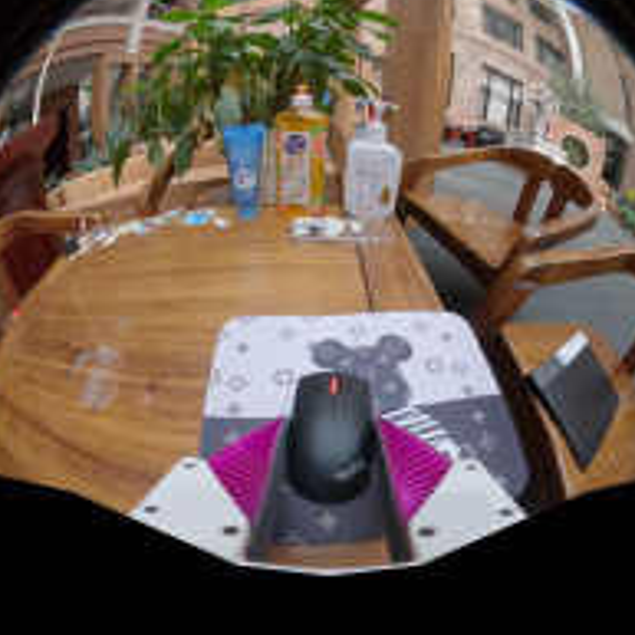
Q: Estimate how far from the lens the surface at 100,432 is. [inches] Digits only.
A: 7.1
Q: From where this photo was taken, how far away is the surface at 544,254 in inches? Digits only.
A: 17.6
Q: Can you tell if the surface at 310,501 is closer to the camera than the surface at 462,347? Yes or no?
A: Yes.
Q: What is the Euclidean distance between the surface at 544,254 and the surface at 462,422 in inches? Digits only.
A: 19.0
